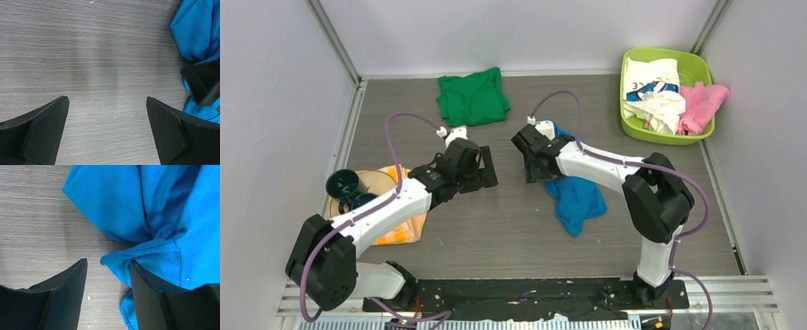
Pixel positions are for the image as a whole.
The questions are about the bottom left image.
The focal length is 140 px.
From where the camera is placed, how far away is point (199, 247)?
12.6 cm

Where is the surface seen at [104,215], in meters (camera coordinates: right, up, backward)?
(-0.006, 0.034, -0.141)

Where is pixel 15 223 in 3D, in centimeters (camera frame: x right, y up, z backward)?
(-11.3, 2.9, -16.2)

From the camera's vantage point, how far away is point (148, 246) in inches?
5.25

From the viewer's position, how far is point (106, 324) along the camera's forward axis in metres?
0.23

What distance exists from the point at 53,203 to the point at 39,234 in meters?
0.04

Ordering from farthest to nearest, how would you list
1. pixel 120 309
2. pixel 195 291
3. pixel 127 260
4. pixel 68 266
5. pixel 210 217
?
pixel 120 309 → pixel 68 266 → pixel 127 260 → pixel 210 217 → pixel 195 291

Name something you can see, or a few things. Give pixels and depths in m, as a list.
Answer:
- blue t-shirt [137,206]: 0.135 m

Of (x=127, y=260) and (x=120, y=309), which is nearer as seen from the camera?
(x=127, y=260)

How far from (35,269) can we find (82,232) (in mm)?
83

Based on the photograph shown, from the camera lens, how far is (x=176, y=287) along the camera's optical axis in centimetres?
7.4

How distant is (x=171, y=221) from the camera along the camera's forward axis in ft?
0.42

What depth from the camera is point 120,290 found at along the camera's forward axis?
0.684 ft

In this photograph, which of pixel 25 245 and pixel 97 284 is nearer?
pixel 25 245

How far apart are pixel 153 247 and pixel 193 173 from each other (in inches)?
2.78

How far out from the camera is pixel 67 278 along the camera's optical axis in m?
0.09

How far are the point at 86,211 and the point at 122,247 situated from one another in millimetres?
70

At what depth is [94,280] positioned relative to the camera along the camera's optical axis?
0.651 feet
